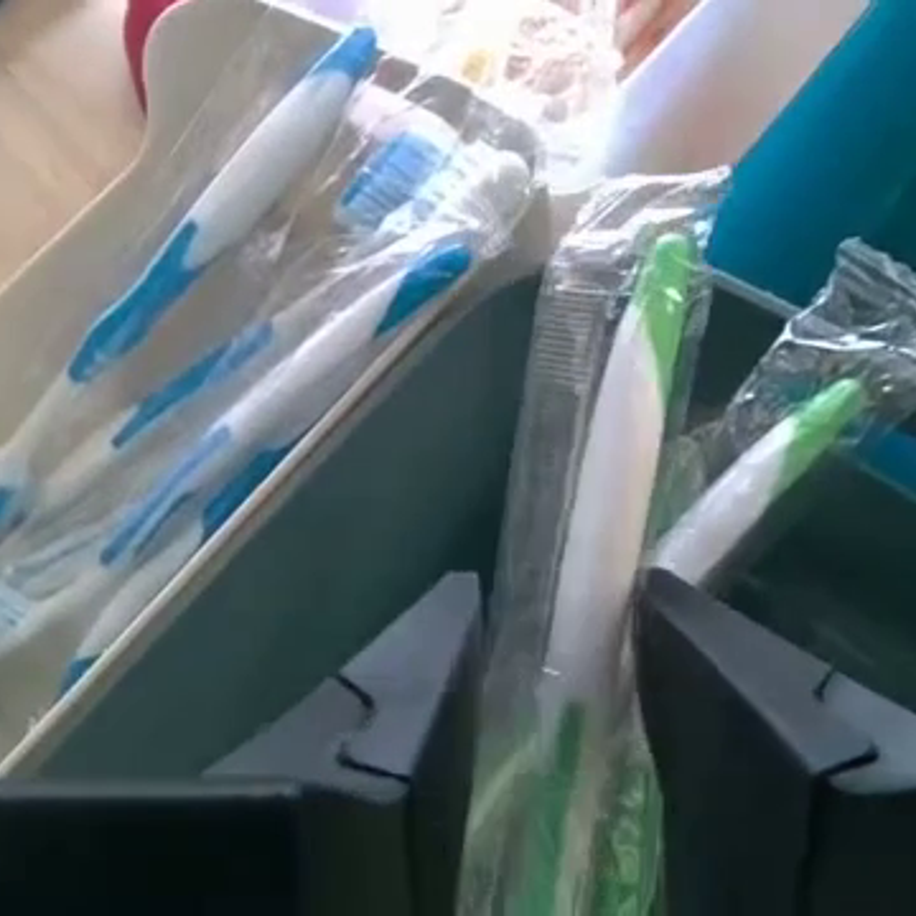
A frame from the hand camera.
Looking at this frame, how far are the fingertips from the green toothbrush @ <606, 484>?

Roughly 0.019 m.

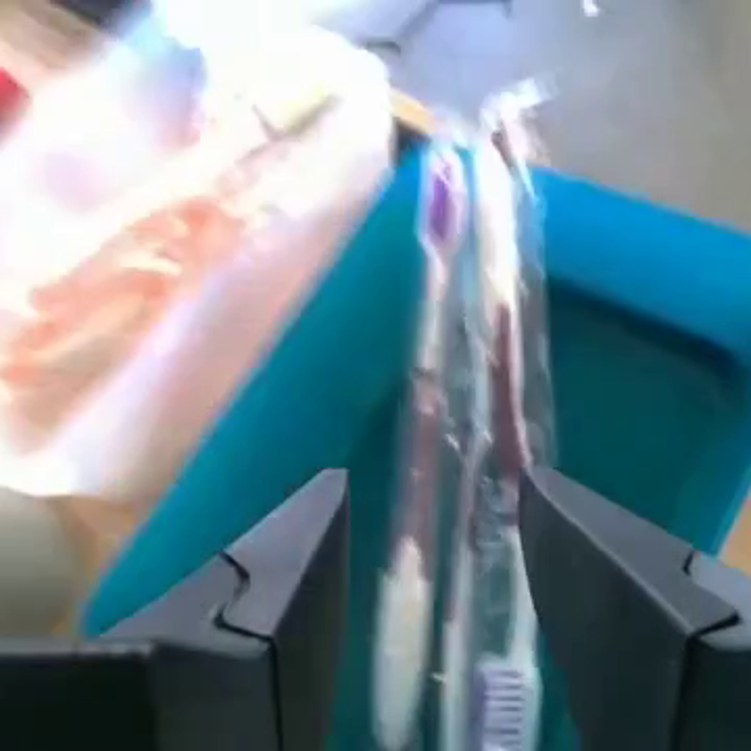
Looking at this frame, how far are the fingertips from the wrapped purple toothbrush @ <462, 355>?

Roughly 0.094 m.

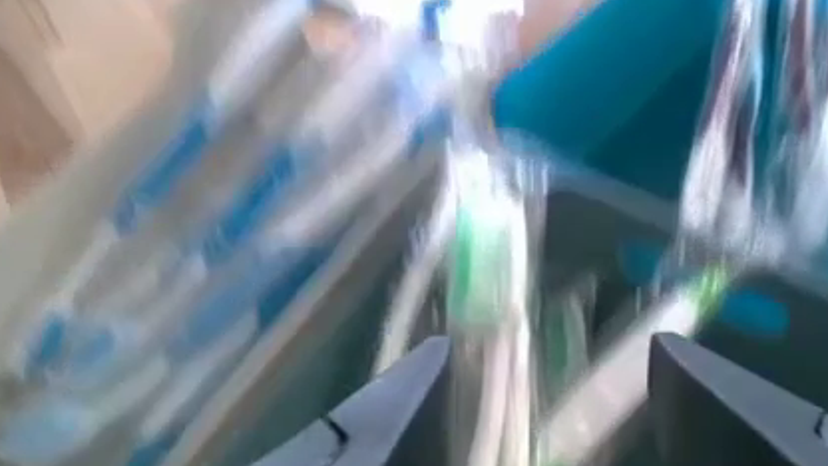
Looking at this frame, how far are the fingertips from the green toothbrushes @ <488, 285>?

Roughly 0.049 m.

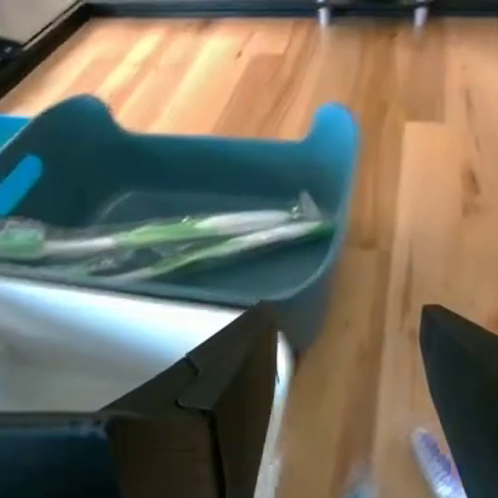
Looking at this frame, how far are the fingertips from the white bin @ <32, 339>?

Roughly 0.181 m.

